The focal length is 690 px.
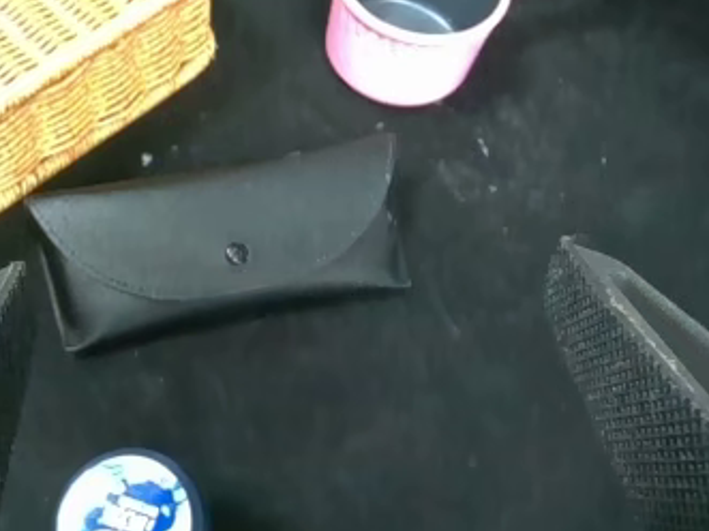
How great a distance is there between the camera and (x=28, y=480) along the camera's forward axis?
0.27 metres

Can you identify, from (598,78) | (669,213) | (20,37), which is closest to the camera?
(20,37)

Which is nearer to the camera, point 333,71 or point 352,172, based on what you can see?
point 352,172

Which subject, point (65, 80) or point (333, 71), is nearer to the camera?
point (65, 80)

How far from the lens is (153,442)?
28.5 centimetres

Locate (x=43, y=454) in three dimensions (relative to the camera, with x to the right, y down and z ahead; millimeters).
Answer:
(-131, 81, 273)

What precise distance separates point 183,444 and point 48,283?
0.10m

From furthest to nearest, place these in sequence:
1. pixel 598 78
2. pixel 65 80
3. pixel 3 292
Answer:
pixel 598 78
pixel 65 80
pixel 3 292

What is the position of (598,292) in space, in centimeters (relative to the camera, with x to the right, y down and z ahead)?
(3.5, 0.4, 10.9)

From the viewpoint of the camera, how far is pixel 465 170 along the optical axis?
1.246 ft

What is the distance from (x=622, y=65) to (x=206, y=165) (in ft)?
0.82

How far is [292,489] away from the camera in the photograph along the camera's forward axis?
28.9 cm

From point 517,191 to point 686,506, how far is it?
299 mm

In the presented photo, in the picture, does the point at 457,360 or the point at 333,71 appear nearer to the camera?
the point at 457,360

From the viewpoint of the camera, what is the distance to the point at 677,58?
442 millimetres

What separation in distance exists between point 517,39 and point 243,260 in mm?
229

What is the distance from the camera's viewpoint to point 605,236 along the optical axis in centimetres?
37.7

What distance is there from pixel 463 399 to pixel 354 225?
0.09m

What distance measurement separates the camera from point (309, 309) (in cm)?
32.7

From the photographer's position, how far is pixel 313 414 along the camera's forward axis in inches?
12.01

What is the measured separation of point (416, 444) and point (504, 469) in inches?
1.54

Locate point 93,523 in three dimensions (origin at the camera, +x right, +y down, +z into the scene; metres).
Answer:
(-0.079, 0.079, 0.197)

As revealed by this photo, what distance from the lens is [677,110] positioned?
42.3cm
